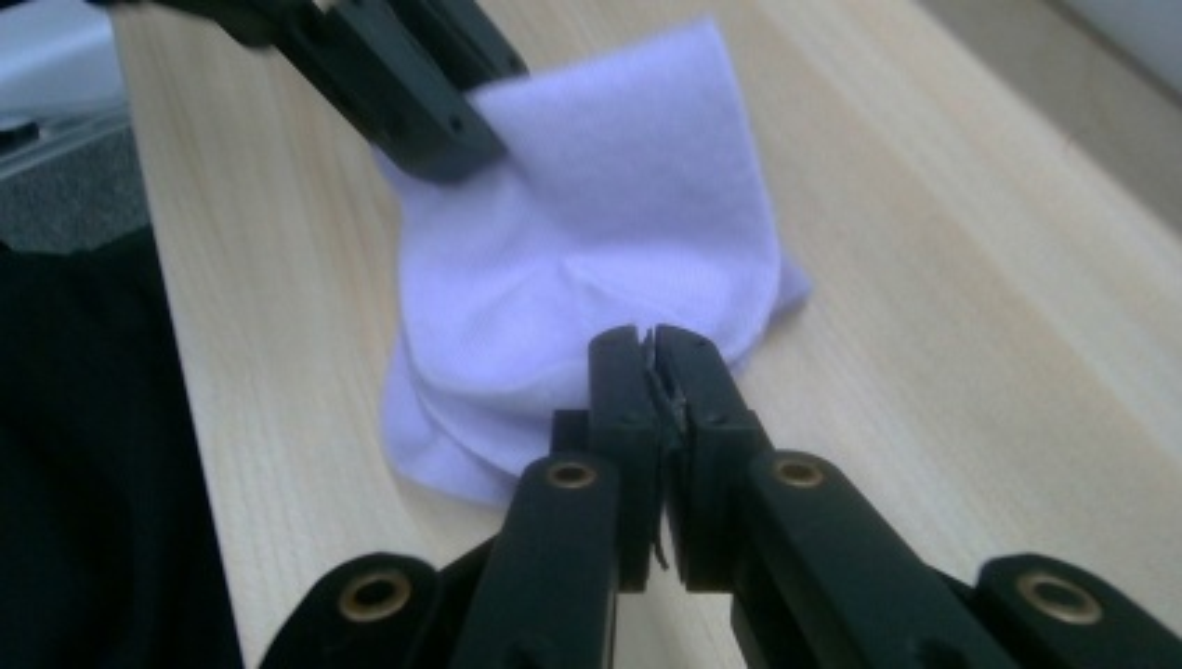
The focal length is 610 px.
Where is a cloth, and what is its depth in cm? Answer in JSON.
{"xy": [606, 232], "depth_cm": 11.3}
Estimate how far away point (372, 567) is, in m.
0.056
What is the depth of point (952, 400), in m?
0.134
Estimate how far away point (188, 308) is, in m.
0.160
